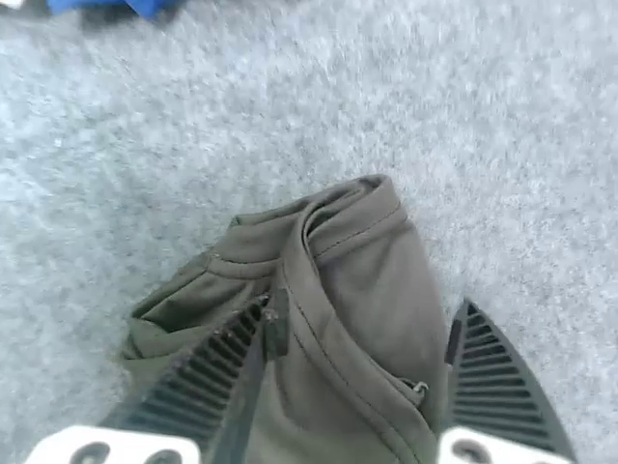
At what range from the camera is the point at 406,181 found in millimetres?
228

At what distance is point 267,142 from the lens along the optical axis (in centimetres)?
21.3

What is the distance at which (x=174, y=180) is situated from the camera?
20.5 centimetres

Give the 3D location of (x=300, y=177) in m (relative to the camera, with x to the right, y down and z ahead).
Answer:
(-0.009, -0.027, 0.215)

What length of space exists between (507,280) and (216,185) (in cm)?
16.0

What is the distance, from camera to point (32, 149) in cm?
19.5

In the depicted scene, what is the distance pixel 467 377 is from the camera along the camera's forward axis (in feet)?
0.31

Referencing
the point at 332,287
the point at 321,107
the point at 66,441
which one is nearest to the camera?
the point at 66,441

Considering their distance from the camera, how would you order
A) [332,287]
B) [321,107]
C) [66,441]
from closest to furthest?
[66,441], [332,287], [321,107]

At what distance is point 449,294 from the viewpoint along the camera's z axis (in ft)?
0.75

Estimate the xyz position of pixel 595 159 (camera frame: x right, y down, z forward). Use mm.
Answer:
(160, -42, 252)

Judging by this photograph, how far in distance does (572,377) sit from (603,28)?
20.5 cm

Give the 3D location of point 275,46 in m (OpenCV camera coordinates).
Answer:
(-0.021, -0.092, 0.217)

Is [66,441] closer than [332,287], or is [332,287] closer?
[66,441]

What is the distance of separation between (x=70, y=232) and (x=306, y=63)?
0.14 meters

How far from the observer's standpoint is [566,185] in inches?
9.73

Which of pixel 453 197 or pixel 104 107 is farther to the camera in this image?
pixel 453 197

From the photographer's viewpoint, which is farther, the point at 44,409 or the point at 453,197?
the point at 453,197

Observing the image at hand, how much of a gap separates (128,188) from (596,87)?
0.868 feet

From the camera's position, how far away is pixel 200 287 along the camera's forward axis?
0.593ft

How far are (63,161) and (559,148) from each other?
0.26 m

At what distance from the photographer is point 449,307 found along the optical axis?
227 millimetres
